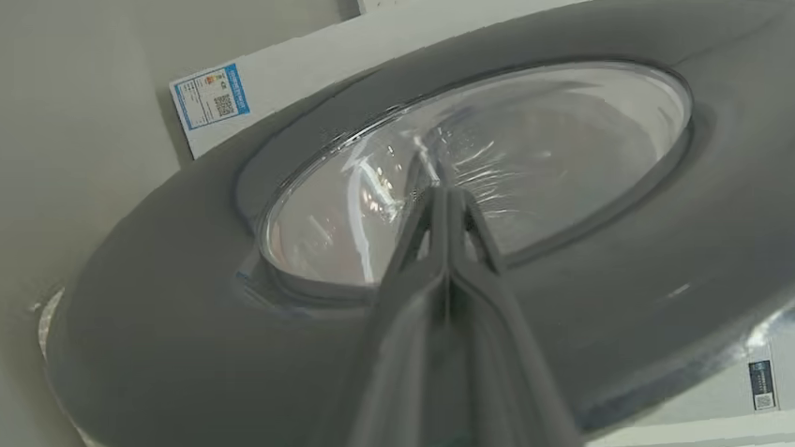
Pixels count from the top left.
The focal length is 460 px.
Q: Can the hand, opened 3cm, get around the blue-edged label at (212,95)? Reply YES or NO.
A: NO
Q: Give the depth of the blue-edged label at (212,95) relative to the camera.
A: 61.4cm
